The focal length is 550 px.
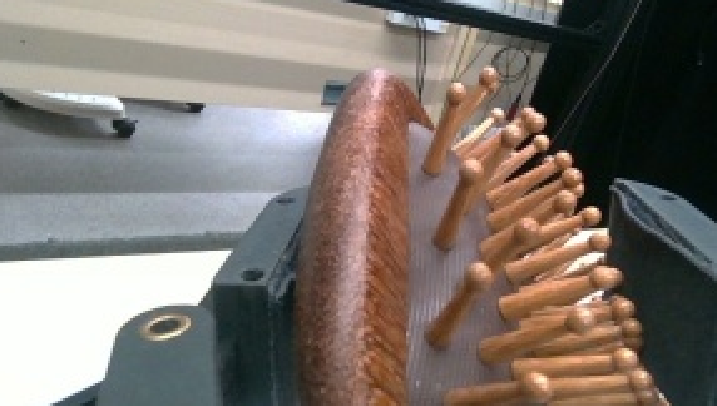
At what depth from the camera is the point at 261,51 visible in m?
1.31

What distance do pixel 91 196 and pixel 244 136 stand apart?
0.61 m

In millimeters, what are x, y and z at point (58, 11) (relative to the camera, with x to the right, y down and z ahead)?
(-584, -377, 1118)

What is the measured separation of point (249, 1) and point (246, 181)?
612 millimetres

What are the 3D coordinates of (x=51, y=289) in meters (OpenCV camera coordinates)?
(-0.168, 0.048, 0.317)

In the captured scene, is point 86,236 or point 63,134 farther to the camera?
point 63,134

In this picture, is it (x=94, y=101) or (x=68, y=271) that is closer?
(x=68, y=271)

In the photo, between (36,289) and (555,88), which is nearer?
(36,289)

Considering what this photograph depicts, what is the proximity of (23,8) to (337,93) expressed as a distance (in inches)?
26.95

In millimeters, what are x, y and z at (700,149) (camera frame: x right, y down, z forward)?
(829, -130, 1235)

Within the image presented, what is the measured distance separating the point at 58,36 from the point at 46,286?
1006mm

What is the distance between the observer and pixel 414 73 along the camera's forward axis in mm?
1484

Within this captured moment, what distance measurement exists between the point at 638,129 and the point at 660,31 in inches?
9.89

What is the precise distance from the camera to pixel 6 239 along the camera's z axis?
4.087ft

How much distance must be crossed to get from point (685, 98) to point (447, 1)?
2.239 feet

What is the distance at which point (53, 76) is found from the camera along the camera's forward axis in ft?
3.90

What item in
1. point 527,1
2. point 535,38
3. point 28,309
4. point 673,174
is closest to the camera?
point 28,309

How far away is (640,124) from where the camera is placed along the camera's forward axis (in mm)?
1345

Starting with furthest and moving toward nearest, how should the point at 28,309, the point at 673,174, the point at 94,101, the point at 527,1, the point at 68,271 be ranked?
the point at 94,101, the point at 527,1, the point at 673,174, the point at 68,271, the point at 28,309

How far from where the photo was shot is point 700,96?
1.23m

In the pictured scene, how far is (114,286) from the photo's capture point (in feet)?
1.08

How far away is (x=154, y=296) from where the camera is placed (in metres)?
0.33

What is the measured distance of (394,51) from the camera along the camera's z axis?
1421mm
